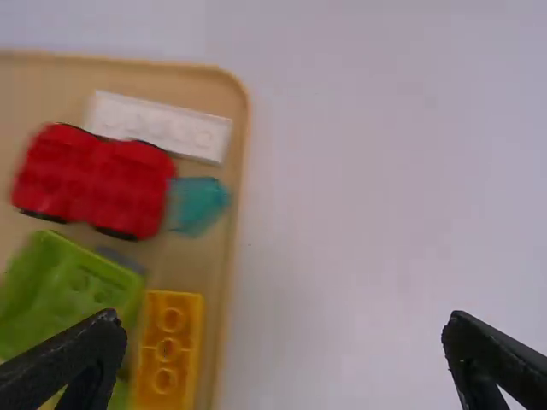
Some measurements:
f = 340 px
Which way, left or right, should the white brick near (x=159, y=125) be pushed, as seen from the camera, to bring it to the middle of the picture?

right

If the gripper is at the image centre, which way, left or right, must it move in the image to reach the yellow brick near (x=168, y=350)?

left

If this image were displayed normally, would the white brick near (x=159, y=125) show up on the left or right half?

left

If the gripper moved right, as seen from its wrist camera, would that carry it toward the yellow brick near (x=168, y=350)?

no

